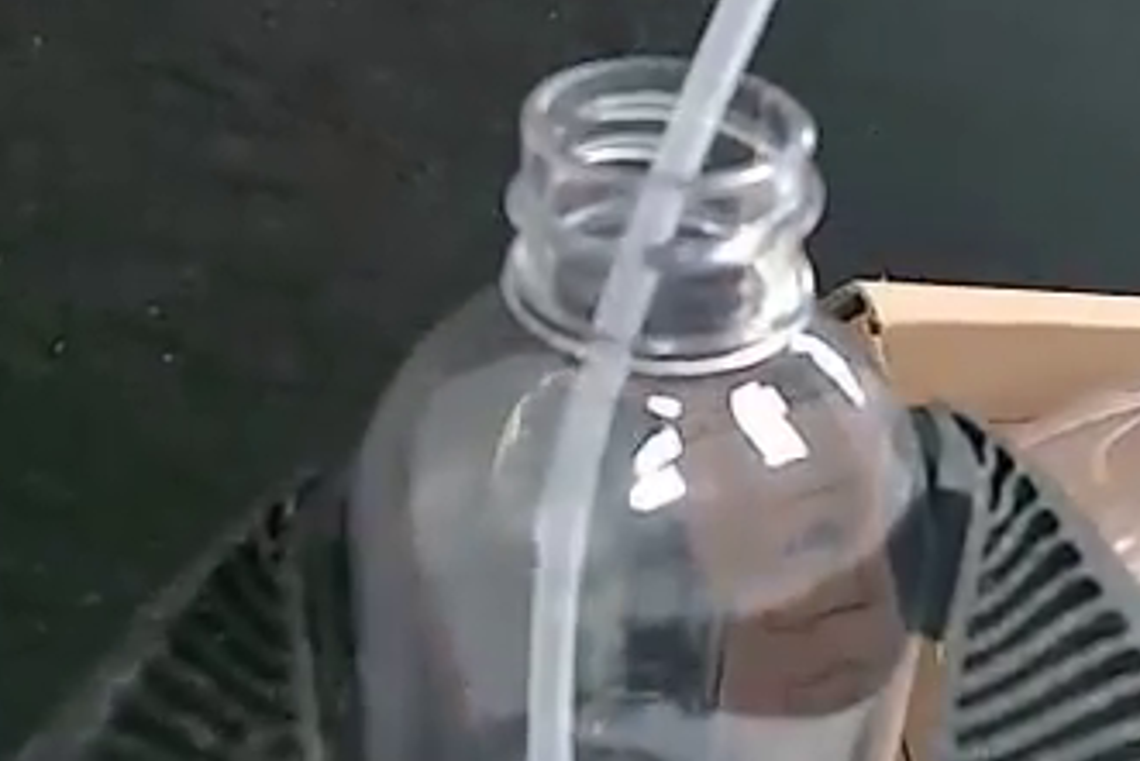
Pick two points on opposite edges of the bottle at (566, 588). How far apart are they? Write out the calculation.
Real size ≈ 4.2 cm
Opposite edges: (359, 588), (893, 588)
Size in pixels = 893 - 359 = 534 px
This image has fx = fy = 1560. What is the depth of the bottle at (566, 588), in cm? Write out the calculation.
Distance from the camera = focal length × real size / size in pixels = 1560 × 4.2 / 534 = 12.3 cm
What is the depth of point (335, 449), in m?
0.22
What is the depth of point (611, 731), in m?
0.12
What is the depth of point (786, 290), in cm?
12.1
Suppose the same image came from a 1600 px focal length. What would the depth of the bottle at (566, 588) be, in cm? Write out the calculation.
Distance from the camera = focal length × real size / size in pixels = 1600 × 4.2 / 534 = 12.6 cm
